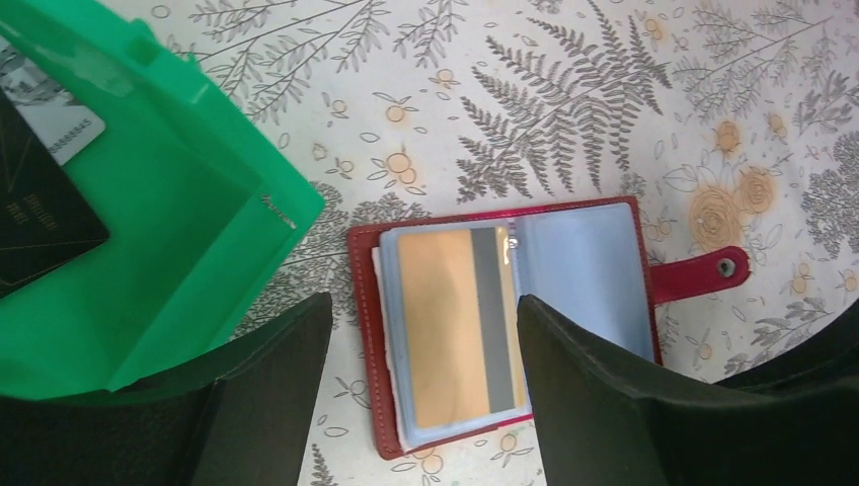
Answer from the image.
Would the claim 'the black card @ <41, 213> sits to the left of the gold-tan credit card @ <446, 324> from the camera's view' be accurate? yes
Starting at the black card @ <41, 213> and applying the offset to the gold-tan credit card @ <446, 324> twice, on which side of the gold-tan credit card @ <446, 324> do you land, left or right? right
Suppose the photo fades out column by column, beginning on the left. Is the grey-silver card @ <63, 127> gone before the middle of the picture? yes
